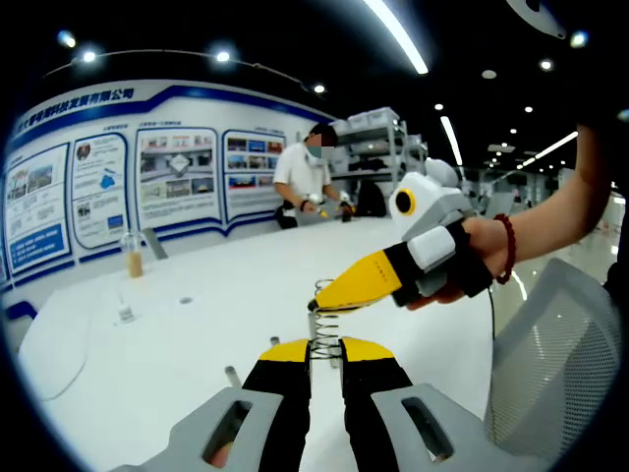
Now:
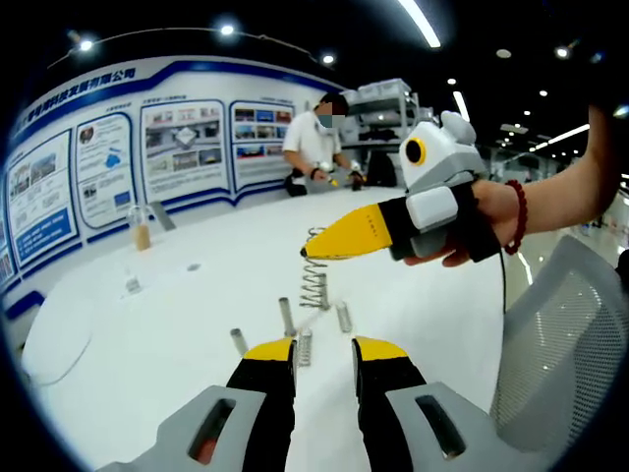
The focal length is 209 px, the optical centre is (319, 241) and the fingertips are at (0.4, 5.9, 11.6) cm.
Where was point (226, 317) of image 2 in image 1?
[220, 352]
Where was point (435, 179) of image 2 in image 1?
[429, 222]
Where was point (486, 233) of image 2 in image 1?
[478, 267]
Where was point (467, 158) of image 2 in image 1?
[454, 199]
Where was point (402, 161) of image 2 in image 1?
[392, 210]
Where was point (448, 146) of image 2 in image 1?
[435, 191]
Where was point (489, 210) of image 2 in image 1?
[480, 244]
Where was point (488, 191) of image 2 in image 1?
[478, 227]
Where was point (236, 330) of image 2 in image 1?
[230, 368]
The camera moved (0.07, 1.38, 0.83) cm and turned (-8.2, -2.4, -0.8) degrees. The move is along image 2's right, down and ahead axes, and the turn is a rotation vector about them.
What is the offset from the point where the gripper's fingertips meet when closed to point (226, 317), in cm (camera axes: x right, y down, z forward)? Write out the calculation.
In image 1: (220, 352)
Lens distortion: too large to triangulate
Estimated depth ≈ 28.4 cm
Right of the camera ≈ -14.4 cm
Down from the camera ≈ 11.7 cm
From the fingertips = (right, down, depth) − fingertips = (-14.4, 11.7, 28.4) − (0.4, 5.9, 11.6) = (-14.8, 5.8, 16.8) cm
Between the fingers? no
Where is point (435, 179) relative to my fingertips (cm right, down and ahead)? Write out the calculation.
In image 1: (429, 222)
Lens distortion: too large to triangulate
Estimated depth ≈ 15.6 cm
Right of the camera ≈ 10.1 cm
Down from the camera ≈ -5.4 cm
From the fingertips = (right, down, depth) − fingertips = (10.1, -5.4, 15.6) − (0.4, 5.9, 11.6) = (9.7, -11.3, 4.0) cm
Between the fingers? no
